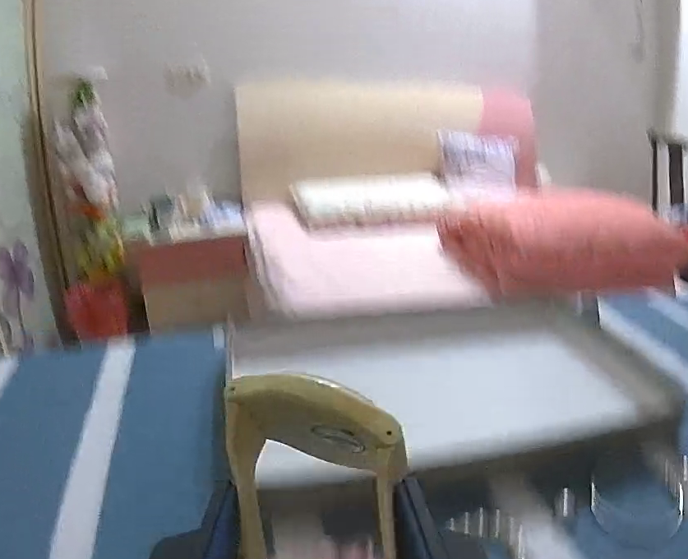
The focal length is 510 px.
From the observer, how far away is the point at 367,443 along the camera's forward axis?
118 mm

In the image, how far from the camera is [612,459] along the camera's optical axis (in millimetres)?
298

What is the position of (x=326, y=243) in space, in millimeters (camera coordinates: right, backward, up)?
(-60, -1791, 127)

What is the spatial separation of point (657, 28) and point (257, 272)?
298.6cm

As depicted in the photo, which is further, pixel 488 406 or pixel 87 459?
pixel 488 406

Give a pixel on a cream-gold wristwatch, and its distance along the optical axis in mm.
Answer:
(320, 415), 117 mm

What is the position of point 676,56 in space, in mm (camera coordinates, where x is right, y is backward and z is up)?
(2092, -2484, 1530)

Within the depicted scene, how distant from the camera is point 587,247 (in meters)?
1.290

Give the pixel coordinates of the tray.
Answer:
(648, 404)

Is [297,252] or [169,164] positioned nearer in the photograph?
[297,252]

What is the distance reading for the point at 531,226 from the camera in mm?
1315

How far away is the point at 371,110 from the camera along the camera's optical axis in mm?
2243

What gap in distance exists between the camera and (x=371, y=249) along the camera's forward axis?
5.669 ft

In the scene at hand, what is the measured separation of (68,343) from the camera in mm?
1980

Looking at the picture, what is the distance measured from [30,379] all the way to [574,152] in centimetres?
288.4

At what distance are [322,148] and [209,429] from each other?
2025 mm

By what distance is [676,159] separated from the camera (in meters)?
2.294

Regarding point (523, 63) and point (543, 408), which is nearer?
point (543, 408)

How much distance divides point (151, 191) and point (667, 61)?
10.326 feet
